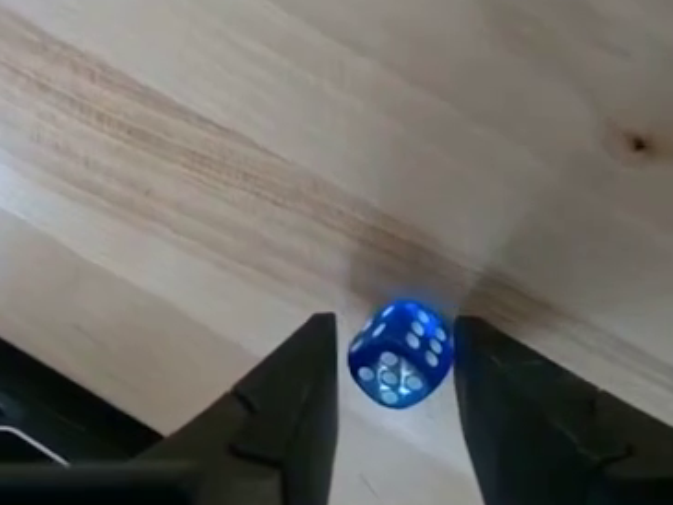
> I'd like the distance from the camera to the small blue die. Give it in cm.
Approx. 9.5 cm.
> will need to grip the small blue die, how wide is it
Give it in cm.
Approx. 1.8 cm.
